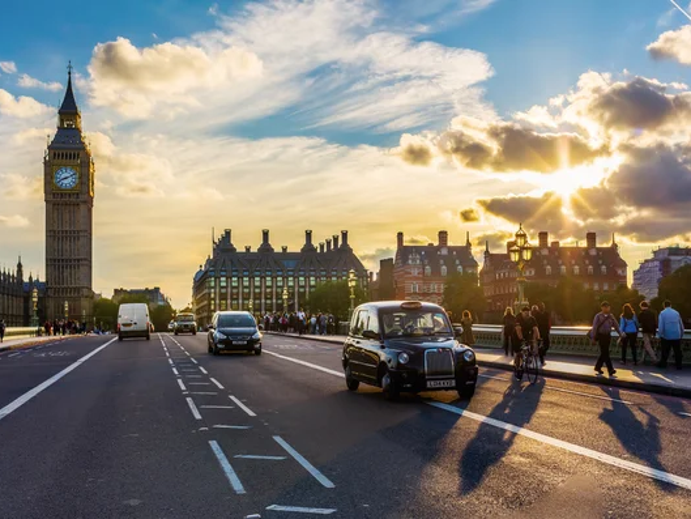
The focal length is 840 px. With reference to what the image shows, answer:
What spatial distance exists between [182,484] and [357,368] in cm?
936

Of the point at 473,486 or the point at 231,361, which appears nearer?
the point at 473,486

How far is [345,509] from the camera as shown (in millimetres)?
7201

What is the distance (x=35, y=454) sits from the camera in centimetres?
1034

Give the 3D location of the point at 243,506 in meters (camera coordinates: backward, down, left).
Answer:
(-7.38, 2.16, 0.89)

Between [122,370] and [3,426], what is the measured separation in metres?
13.0

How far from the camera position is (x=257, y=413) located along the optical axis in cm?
1410

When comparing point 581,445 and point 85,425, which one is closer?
point 581,445

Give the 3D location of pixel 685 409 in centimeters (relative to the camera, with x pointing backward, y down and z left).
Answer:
(-1442, 260, -587)

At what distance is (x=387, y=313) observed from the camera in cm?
1685

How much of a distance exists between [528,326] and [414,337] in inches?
214

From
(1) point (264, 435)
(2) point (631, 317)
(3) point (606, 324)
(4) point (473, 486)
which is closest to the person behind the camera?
(4) point (473, 486)

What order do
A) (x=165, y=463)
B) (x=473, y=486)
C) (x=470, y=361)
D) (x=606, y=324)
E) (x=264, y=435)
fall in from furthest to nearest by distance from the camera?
(x=606, y=324), (x=470, y=361), (x=264, y=435), (x=165, y=463), (x=473, y=486)

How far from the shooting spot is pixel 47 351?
145ft

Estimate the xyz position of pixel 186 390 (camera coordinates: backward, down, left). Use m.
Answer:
(-18.62, 2.88, 3.51)

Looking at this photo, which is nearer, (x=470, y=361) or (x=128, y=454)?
(x=128, y=454)

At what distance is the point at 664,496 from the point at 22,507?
5.75 meters

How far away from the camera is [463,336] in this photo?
31274 mm

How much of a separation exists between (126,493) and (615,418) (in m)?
8.17

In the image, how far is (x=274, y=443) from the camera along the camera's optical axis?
10.8 m

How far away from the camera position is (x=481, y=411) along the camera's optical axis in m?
14.2

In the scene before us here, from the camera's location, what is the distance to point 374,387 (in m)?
18.6

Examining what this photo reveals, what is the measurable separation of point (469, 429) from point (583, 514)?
16.4 ft
